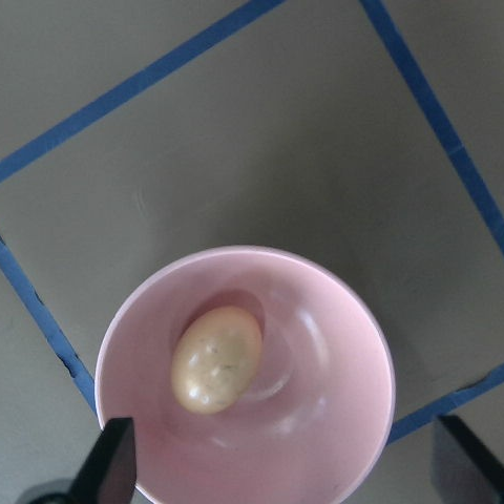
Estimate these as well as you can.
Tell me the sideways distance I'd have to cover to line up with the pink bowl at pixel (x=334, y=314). right 0.032 m
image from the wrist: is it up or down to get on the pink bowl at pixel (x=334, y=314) up
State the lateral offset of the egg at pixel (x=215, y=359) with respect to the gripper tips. left 0.026 m
